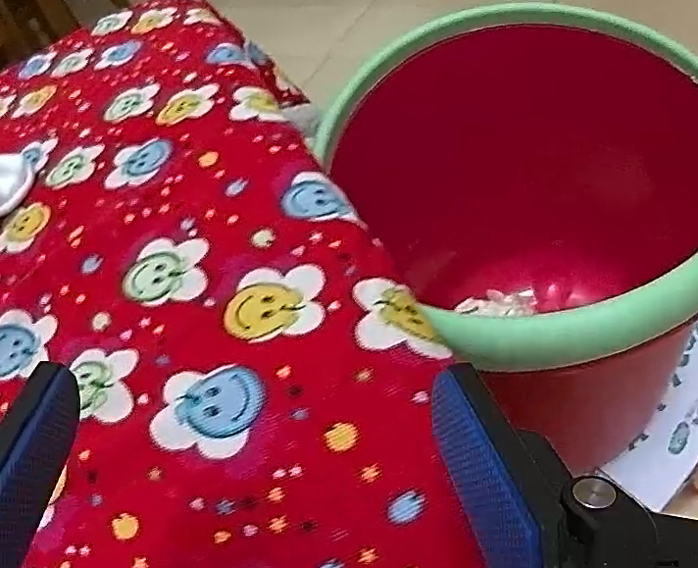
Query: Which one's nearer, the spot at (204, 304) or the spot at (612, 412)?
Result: The spot at (204, 304), by the look of it.
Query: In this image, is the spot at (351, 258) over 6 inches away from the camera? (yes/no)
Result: Yes
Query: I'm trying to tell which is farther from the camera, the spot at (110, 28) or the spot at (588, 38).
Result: The spot at (110, 28), by depth.
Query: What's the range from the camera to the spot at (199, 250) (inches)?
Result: 9.6 inches, roughly.
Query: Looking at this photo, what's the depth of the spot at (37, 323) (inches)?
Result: It's 9.4 inches away.
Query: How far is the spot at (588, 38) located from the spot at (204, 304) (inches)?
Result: ~11.2 inches
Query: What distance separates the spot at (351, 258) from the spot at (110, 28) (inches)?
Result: Estimated: 14.0 inches.
